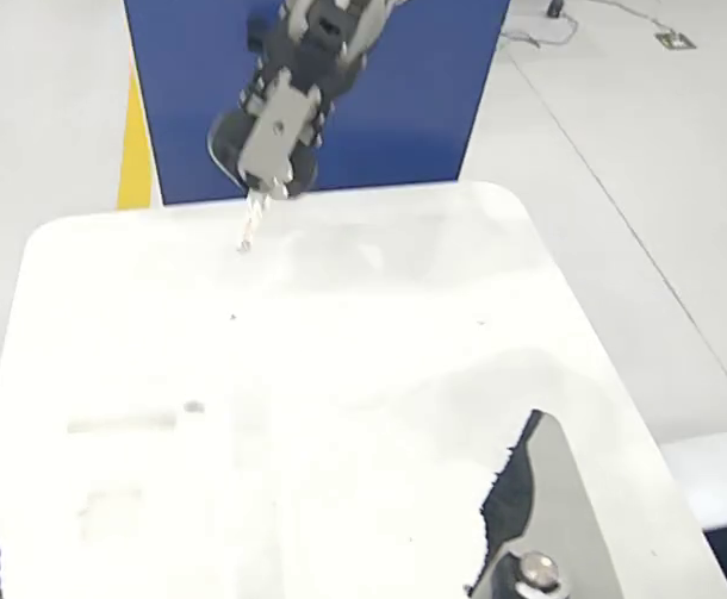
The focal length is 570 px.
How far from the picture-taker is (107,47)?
223.9 centimetres

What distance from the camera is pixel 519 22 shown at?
2580 millimetres

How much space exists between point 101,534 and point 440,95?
60.9 centimetres

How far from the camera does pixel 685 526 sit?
48.9 centimetres

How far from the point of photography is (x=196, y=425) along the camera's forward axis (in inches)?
18.02

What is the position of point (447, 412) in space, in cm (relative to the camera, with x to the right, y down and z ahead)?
(7.6, 10.3, 53.9)

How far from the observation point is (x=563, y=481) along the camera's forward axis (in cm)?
11.1

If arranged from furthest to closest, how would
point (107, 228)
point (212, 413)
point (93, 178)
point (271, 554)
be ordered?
point (93, 178), point (107, 228), point (212, 413), point (271, 554)

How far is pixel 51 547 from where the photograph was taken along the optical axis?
369 millimetres

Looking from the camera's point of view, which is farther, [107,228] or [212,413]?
[107,228]

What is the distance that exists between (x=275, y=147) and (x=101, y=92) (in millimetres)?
2059

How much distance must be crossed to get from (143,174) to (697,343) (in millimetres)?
1539

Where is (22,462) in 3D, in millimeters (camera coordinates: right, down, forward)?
(-277, 131, 411)

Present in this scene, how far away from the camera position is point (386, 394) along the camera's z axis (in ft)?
1.792

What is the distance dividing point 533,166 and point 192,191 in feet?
4.528

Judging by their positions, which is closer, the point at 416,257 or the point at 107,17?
the point at 416,257

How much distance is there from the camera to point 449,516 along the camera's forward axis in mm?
468

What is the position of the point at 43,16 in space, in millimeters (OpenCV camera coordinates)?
(-1372, -1257, 2398)

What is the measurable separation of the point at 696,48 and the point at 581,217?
1.218 metres

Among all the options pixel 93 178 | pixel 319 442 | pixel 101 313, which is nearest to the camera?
pixel 319 442

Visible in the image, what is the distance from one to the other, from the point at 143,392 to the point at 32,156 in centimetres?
163.5

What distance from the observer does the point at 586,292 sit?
1585 millimetres

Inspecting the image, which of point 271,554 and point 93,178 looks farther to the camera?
point 93,178
